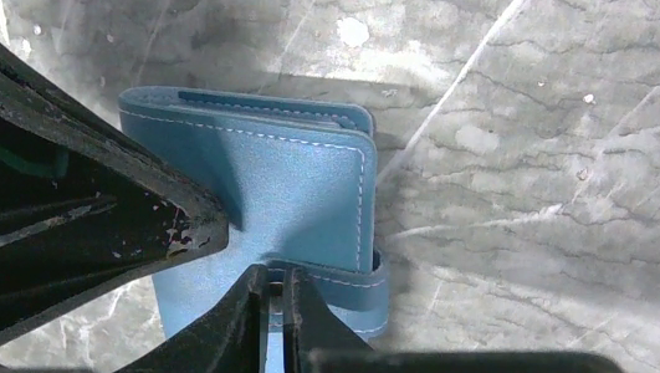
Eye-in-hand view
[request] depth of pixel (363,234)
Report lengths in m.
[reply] Approximately 0.137 meters
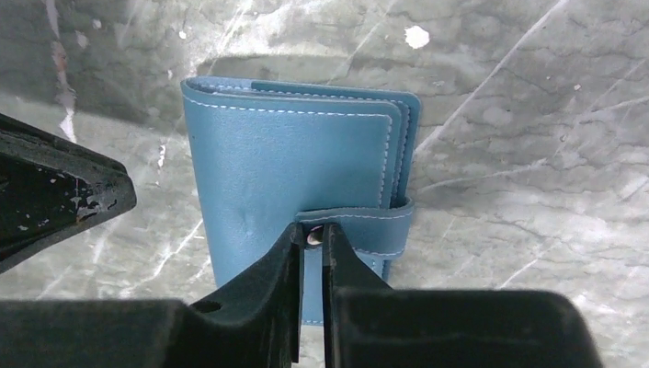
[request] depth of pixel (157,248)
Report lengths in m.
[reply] Approximately 0.190 meters
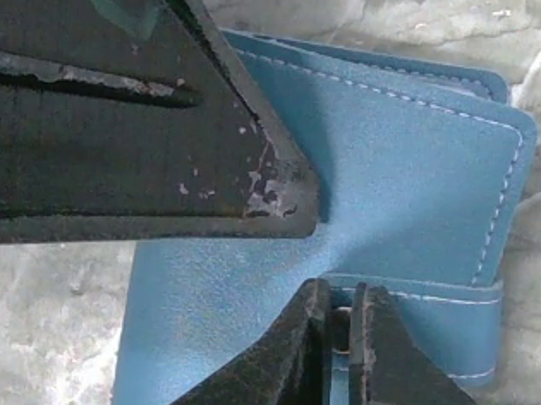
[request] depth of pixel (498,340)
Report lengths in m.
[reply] Approximately 0.147 meters
